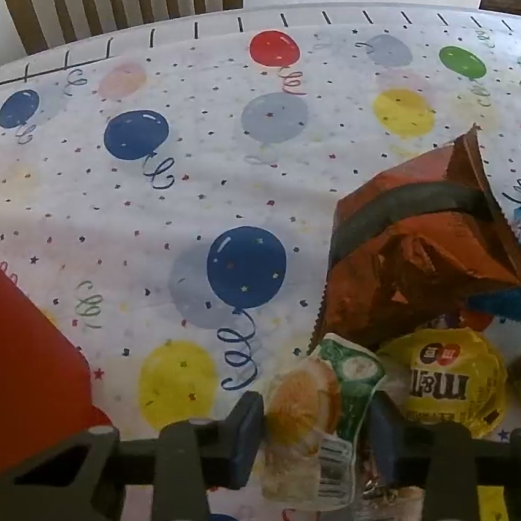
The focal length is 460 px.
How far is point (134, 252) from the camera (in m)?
0.22
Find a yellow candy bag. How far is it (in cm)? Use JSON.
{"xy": [458, 374], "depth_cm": 15.6}
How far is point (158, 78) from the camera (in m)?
0.29
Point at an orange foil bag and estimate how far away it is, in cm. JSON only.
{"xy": [420, 238], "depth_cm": 15.5}
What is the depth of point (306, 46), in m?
0.32
